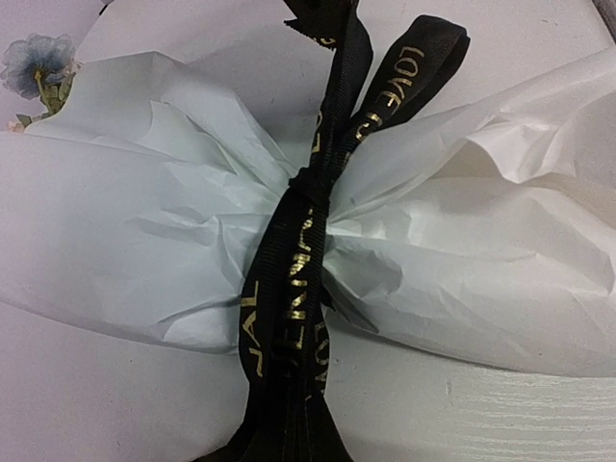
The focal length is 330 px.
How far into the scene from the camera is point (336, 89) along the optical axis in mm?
103

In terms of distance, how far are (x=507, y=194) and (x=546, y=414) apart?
95 mm

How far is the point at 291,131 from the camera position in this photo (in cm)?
17.8

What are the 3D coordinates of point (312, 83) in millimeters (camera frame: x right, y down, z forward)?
(8, -85, 184)

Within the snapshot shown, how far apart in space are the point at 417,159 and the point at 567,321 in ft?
0.297

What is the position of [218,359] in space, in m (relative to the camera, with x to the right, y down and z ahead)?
(-0.040, 0.067, 0.152)

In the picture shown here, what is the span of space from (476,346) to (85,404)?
0.818ft

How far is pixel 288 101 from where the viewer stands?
0.186 metres

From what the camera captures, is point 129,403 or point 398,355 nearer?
point 398,355

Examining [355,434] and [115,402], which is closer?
[355,434]

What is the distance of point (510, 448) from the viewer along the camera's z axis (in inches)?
3.58

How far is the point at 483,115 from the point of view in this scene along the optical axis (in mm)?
135

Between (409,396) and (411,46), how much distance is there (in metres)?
0.136

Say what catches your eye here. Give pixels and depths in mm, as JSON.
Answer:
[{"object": "black ribbon", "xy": [305, 207], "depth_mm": 95}, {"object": "blue bloom", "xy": [38, 60], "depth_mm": 177}]

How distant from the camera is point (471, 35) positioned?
0.154m

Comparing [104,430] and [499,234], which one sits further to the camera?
[104,430]

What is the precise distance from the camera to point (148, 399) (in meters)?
0.160

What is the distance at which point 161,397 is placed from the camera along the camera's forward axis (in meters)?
0.157
